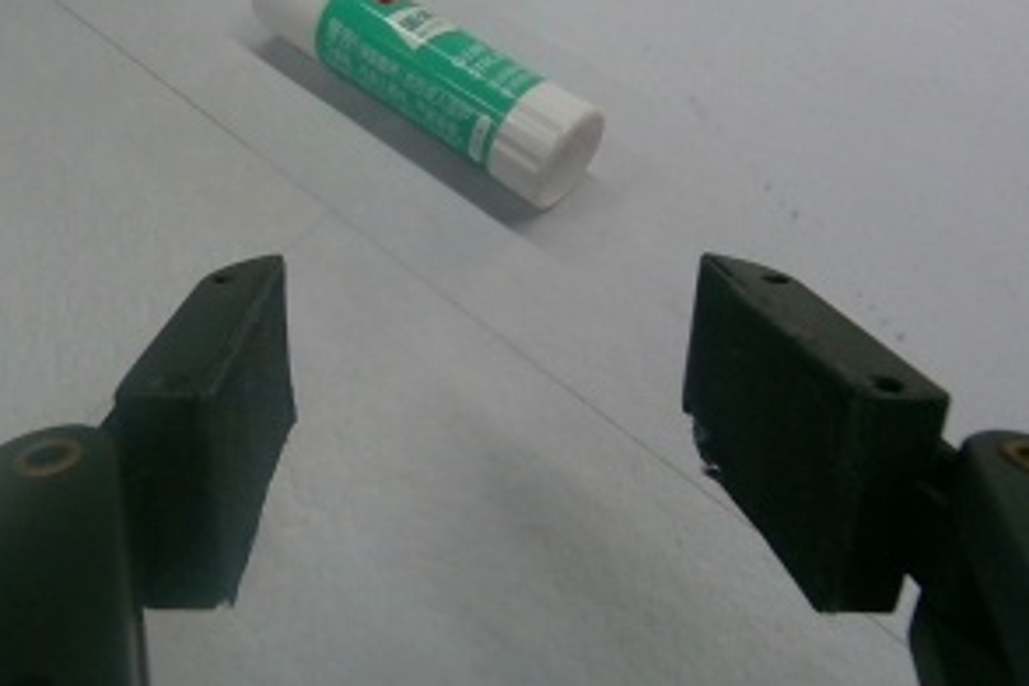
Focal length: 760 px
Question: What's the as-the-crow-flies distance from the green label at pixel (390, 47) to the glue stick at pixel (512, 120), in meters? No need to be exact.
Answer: 0.04 meters.

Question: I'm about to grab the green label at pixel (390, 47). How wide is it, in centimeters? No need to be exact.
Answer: 2 centimeters.

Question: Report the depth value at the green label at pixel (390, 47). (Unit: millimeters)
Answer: 178 millimeters.

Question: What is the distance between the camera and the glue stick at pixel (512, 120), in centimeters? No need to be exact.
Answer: 16 centimeters.

